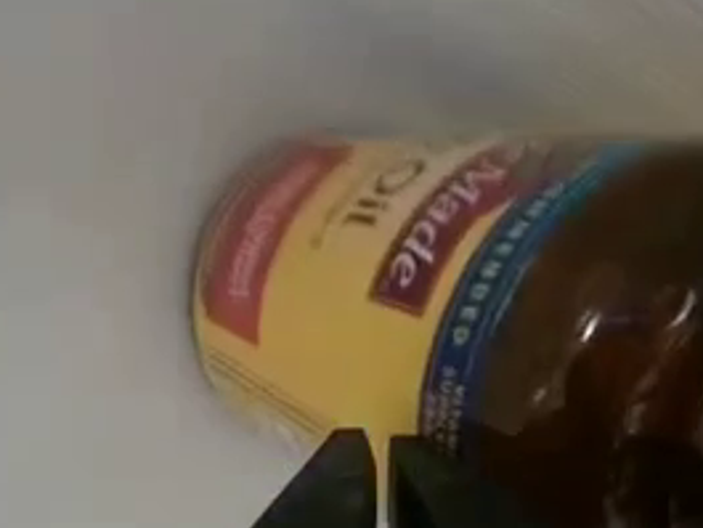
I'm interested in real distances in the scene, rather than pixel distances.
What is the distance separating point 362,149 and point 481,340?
61 mm

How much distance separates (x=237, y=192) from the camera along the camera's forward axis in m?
0.181

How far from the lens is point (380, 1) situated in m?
0.203

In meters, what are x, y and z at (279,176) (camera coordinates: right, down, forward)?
(-0.014, -0.017, 0.172)

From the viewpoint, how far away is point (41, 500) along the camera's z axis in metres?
0.173

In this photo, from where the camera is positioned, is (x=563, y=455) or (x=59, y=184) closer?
(x=563, y=455)

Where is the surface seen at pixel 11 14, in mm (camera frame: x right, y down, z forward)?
(-63, -46, 160)

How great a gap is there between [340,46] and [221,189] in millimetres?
44

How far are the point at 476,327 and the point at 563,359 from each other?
1.2 cm

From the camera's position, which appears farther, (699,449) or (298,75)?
(298,75)

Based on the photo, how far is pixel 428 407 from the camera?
115mm

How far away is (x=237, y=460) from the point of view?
19.6 centimetres

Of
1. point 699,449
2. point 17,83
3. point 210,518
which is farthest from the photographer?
point 210,518

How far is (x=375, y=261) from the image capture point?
13.3 cm

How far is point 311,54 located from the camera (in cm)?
19.6

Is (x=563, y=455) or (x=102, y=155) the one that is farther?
(x=102, y=155)

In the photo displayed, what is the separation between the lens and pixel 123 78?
0.567ft

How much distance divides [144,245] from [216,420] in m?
0.043

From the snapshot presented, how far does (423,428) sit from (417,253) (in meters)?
0.026

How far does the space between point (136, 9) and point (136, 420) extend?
85 mm

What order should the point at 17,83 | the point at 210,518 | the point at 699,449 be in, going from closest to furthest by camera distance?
the point at 699,449 → the point at 17,83 → the point at 210,518

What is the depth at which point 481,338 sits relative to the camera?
0.112 m

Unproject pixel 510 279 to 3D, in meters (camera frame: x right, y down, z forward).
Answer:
(0.020, 0.002, 0.112)
